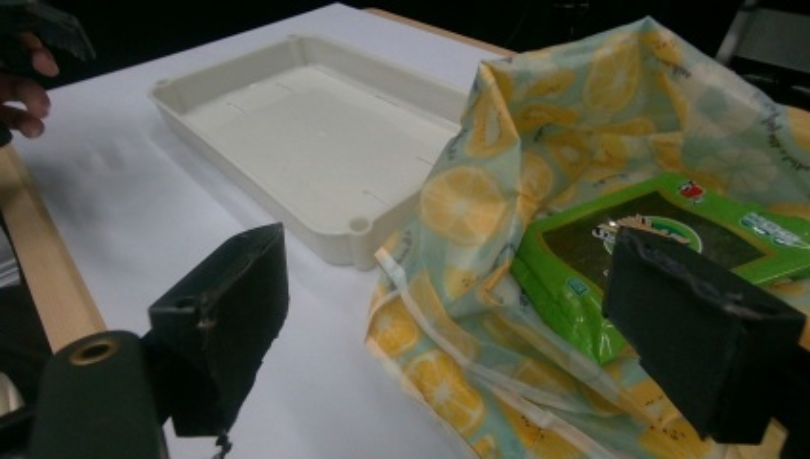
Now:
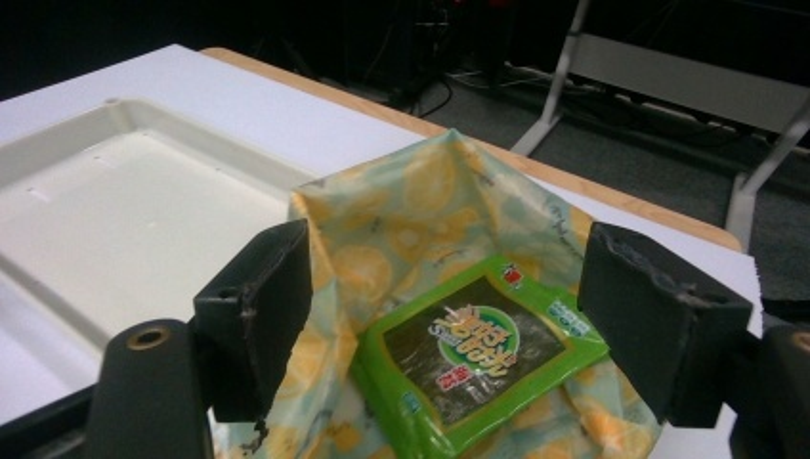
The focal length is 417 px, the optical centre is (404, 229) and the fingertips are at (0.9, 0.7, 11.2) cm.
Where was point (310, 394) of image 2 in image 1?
[488, 244]
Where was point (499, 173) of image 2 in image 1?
[698, 62]
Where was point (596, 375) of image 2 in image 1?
[804, 290]
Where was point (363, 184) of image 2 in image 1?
[550, 64]
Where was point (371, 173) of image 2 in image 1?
[558, 55]
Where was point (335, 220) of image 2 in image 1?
[513, 105]
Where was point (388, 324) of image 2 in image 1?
[548, 225]
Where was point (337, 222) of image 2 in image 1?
[511, 112]
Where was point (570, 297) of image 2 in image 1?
[768, 212]
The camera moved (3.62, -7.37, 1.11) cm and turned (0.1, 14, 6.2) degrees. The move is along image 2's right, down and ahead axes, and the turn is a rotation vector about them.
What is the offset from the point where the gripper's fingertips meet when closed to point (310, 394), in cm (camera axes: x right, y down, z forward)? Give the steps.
In image 1: (488, 244)
Lens distortion: small
Corrected for the turn = (488, 244) rotated by (-0.1, -14, -6.2) degrees = (386, 241)
Parallax in y = 241 - 394 = -153 px
Pixels from centre = 241 - 229 = 12 px
Depth = (focal length × move down - pixels from centre × move ahead) / parallax = (417 × (-7.37) - 12 × 1.11) / (-153) = (-3073.29 - 13.32) / (-153) = -3086.61 / (-153) = 20.2 cm
Right of the camera = (x - centre x) × depth / focal length = (310 - 404) × 20.2 / 417 = -4.6 cm
Down from the camera = (y - centre y) × depth / focal length = (394 - 229) × 20.2 / 417 = 8.0 cm
Offset = (right, down, depth) - fingertips = (-4.6, 8.0, 20.2) - (0.9, 0.7, 11.2) = (-5.5, 7.3, 9.0) cm
If I closed now, would that point be between the fingertips? no
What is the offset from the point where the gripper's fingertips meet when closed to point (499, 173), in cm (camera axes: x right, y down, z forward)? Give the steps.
In image 1: (698, 62)
Lens distortion: small
Corrected for the turn = (698, 62) rotated by (-0.1, -14, -6.2) degrees = (549, 61)
Parallax in y = 61 - 173 = -112 px
Pixels from centre = 61 - 229 = -168 px
Depth = (focal length × move down - pixels from centre × move ahead) / parallax = (417 × (-7.37) - (-168) × 1.11) / (-112) = (-3073.29 - (-186.48)) / (-112) = -2886.81 / (-112) = 25.8 cm
Right of the camera = (x - centre x) × depth / focal length = (499 - 404) × 25.8 / 417 = 5.9 cm
Down from the camera = (y - centre y) × depth / focal length = (173 - 229) × 25.8 / 417 = -3.5 cm
Offset = (right, down, depth) - fingertips = (5.9, -3.5, 25.8) - (0.9, 0.7, 11.2) = (5.0, -4.2, 14.6) cm
If I closed now, would that point be between the fingertips? no
